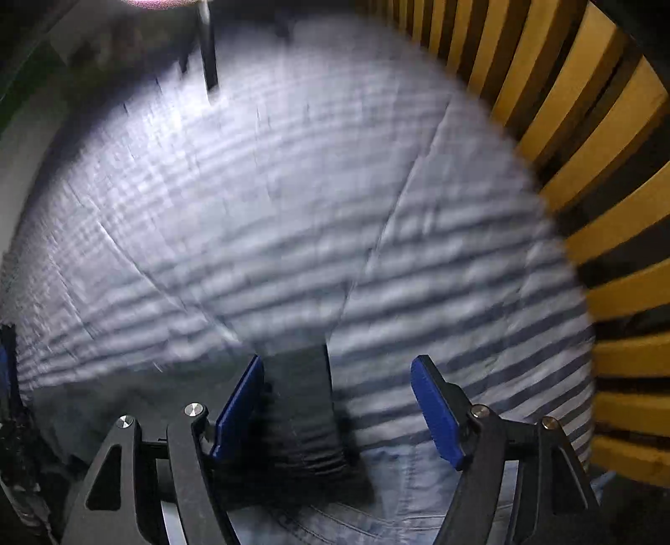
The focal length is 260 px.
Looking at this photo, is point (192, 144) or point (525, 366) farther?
point (192, 144)

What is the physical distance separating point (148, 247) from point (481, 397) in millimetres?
293

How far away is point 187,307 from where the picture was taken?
6.72 inches

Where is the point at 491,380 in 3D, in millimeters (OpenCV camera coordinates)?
(104, 61, 143)

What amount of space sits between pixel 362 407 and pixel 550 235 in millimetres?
202

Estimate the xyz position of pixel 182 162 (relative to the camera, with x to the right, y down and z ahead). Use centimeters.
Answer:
(-15.9, -13.1, 20.8)

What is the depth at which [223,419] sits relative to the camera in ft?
0.215

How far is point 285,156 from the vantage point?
0.632 ft

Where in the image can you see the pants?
(302,402)

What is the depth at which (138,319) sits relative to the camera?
17.1cm

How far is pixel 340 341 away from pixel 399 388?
48 millimetres

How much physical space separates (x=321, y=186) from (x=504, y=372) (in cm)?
18.8

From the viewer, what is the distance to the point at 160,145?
223mm

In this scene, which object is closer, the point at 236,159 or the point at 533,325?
the point at 533,325

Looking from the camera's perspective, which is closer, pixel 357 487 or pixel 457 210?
pixel 357 487

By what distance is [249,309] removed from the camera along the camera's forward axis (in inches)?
6.59

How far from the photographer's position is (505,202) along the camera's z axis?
16.7 cm

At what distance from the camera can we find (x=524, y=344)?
0.144m
